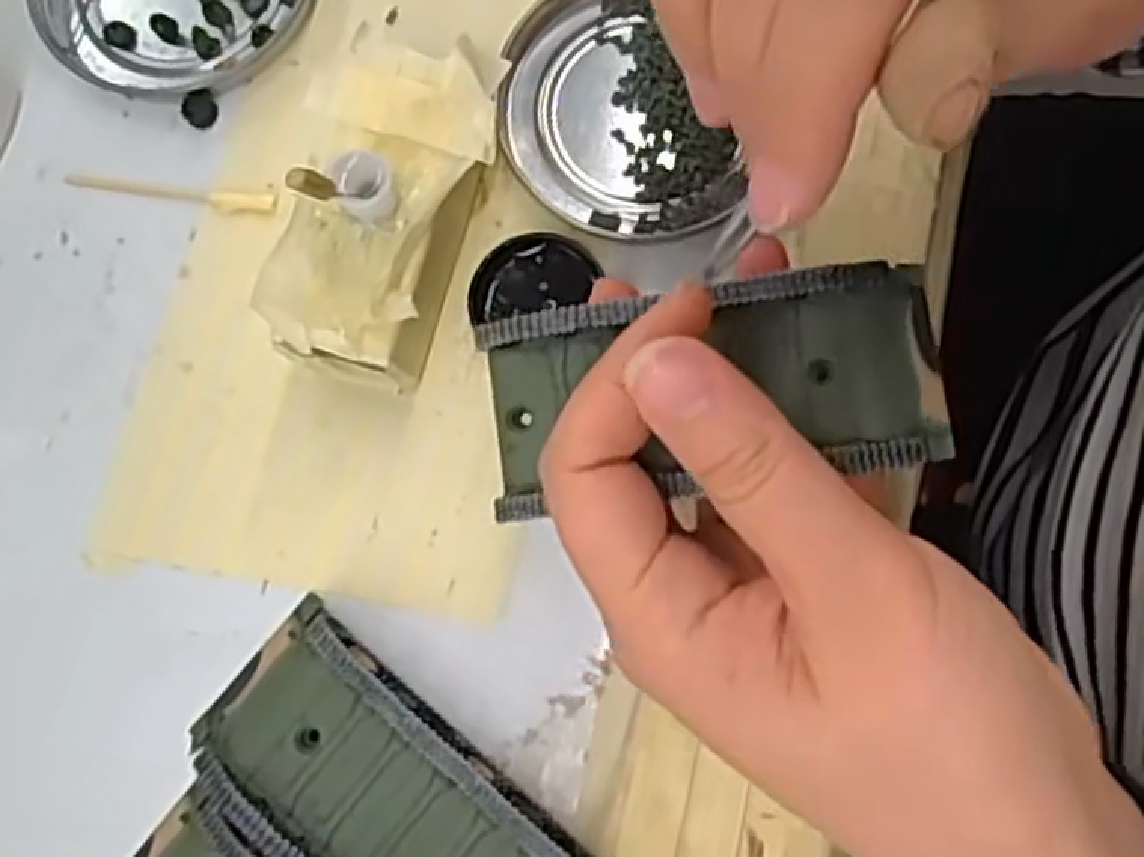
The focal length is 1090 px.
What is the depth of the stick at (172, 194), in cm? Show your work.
Edge pixels: (66, 185), (278, 206)
Actual size ≈ 5.8 cm
Size in the image = sqrt((278 - 66)^2 + (206 - 185)^2) = 213 px
Distance = focal length * actual size / size in the image = 1090 * 5.8 / 213 = 29.7 cm
